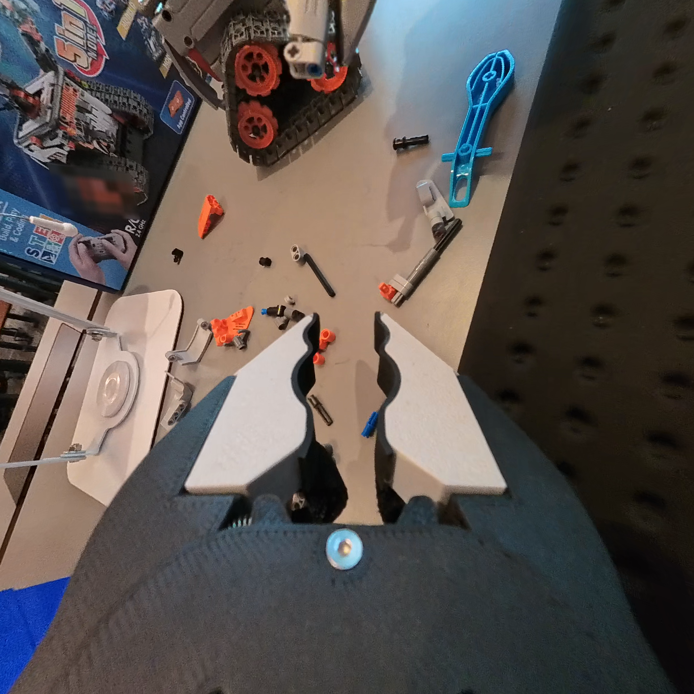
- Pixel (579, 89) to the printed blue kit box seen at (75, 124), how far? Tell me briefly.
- 44.6 cm
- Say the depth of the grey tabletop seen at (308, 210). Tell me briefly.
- Approximately 24.4 cm.
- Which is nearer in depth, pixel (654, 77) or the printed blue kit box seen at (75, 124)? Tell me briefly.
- Pixel (654, 77), it seems.
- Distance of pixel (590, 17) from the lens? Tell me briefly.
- Estimated at 14.3 cm.
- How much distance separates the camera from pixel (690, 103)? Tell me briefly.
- Looks like 11.7 cm.
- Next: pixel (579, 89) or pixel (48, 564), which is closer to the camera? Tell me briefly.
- Pixel (579, 89).
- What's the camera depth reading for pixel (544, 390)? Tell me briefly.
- Somewhere near 12.0 cm.
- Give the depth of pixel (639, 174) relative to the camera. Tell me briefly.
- Close to 12.0 cm.
